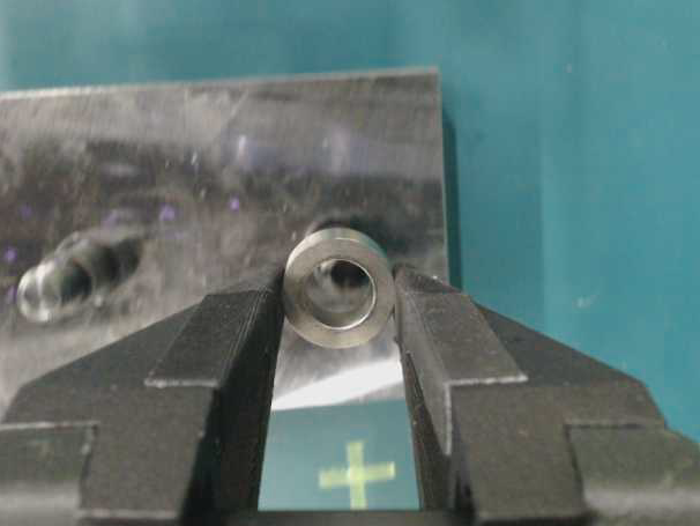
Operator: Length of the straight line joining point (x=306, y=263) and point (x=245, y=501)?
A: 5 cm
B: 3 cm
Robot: A
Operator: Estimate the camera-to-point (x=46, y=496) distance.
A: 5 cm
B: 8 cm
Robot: B
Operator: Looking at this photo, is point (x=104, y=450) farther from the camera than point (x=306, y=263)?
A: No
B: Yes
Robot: A
